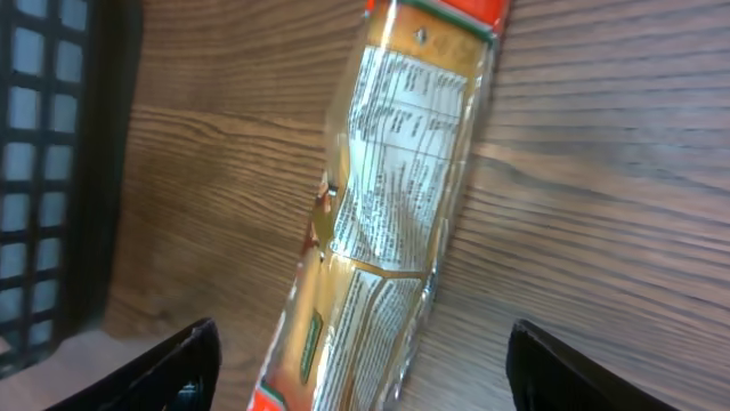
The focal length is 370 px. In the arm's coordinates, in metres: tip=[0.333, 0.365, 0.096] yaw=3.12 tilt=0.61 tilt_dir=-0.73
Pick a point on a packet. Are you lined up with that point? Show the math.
Packet: at (388, 228)
Going straight down, the gripper lands at: (457, 266)
Gap right in the picture ≈ -0.016 m
Gap up in the picture ≈ 0.023 m
Picture right, in the arm's axes = (cos(yaw), sin(yaw)) = (cos(3.12), sin(3.12)) = (-1.000, 0.022)
Picture up, in the arm's axes = (-sin(yaw), cos(yaw)) = (-0.022, -1.000)
Move = gap right × picture right + gap up × picture up = -0.016 × (-1.000, 0.022) + 0.023 × (-0.022, -1.000) = (0.015, -0.023) m
New position = tip + move = (0.333, 0.365) + (0.015, -0.023) = (0.348, 0.342) m
Length of the move = √(0.015² + (-0.023)²) = 0.027 m
Lined up (within 0.02 m)? 0.027 ≥ 0.02, so no
